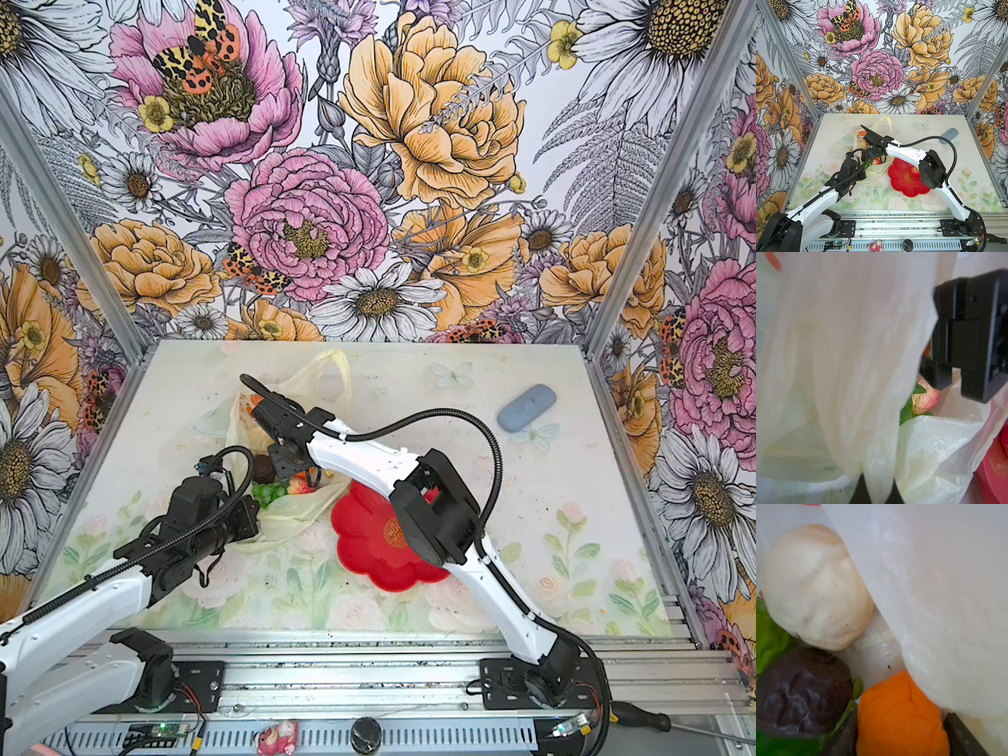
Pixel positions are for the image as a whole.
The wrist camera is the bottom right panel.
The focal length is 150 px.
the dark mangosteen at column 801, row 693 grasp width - 0.053 m.
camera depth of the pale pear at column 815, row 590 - 0.076 m.
